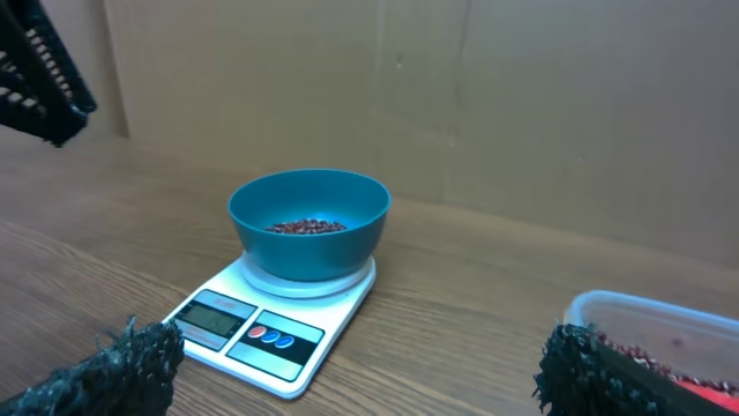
tool tip to the scale @ (x=271, y=335) along axis ... 18cm.
forward distance from the jaw tips along the gripper's axis to the bowl @ (x=308, y=220) ... 35cm.
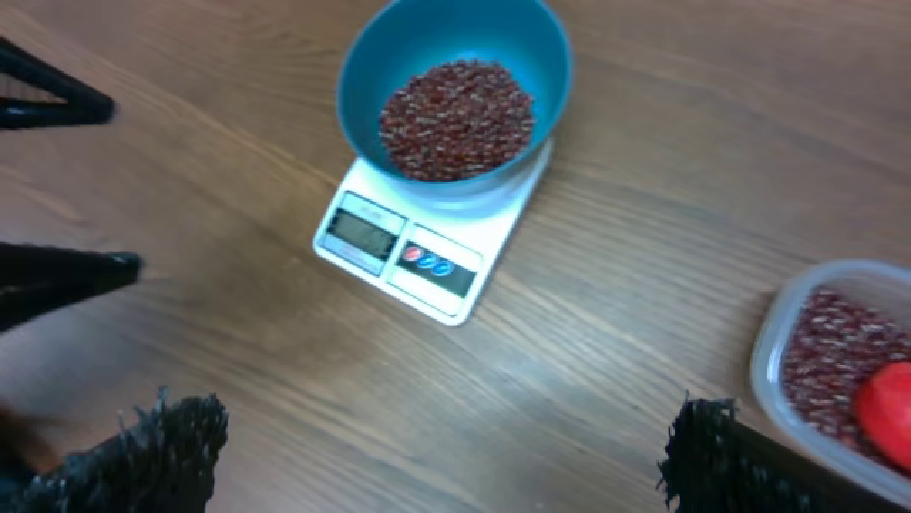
tool tip to the scale @ (x=429, y=257) along axis ... 27cm.
forward distance from the jaw tips along the gripper's axis to the orange-red scoop @ (x=890, y=415) ... 14cm.
